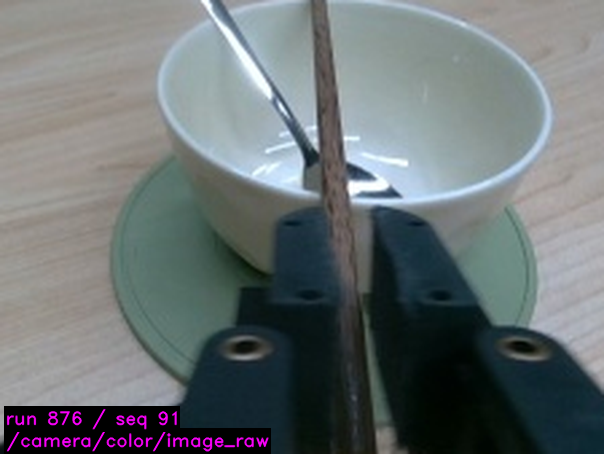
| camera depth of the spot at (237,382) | 6.4 cm |
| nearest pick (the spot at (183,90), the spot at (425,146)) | the spot at (183,90) |
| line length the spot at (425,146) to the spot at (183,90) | 9.8 cm |
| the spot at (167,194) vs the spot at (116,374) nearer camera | the spot at (116,374) |
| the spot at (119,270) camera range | 20.7 cm |
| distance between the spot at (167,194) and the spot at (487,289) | 12.9 cm |
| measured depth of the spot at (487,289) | 21.0 cm |
